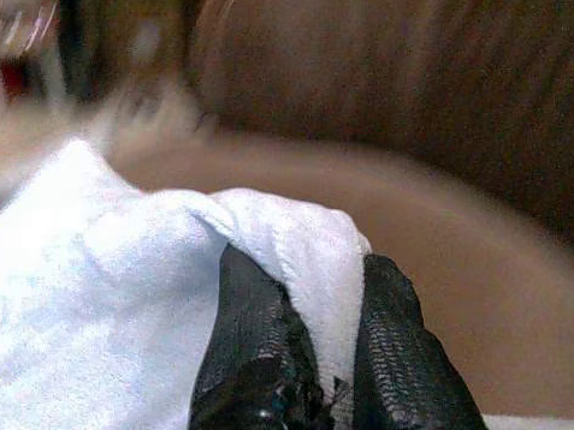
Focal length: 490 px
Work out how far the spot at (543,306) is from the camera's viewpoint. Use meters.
0.455 m.
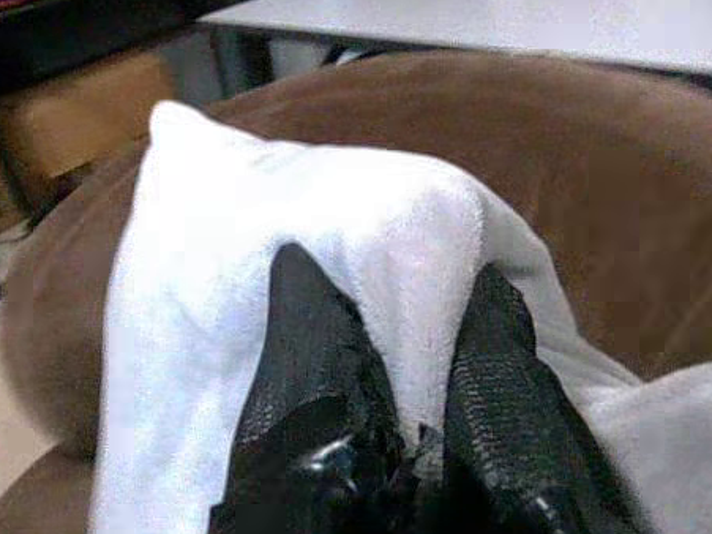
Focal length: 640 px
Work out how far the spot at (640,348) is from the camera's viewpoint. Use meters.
0.454 m.
